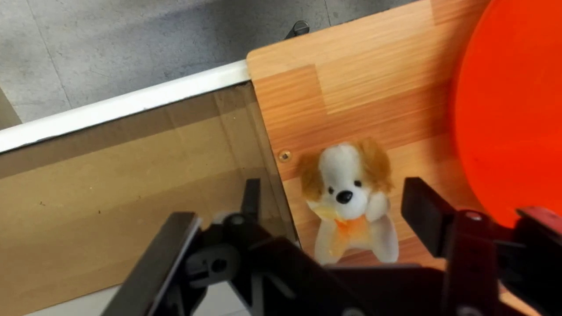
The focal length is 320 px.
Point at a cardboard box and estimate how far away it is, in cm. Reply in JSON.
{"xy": [96, 183], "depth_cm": 27.7}
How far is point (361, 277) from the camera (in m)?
0.092
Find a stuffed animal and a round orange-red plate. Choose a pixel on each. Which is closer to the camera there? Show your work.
Stuffed animal: pixel (346, 182), depth: about 15.3 cm
Round orange-red plate: pixel (508, 81), depth: about 18.5 cm
Compare the depths: 15.3 < 18.5
Answer: stuffed animal
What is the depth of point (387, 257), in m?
0.157
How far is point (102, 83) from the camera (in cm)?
71.4
